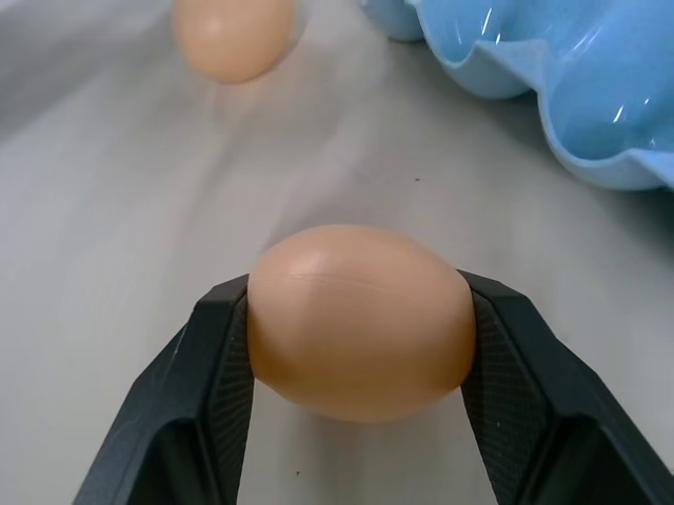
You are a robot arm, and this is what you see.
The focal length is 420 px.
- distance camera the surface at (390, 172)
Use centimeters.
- 13.3 centimeters
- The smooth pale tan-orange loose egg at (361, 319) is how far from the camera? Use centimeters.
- 7.4 centimeters
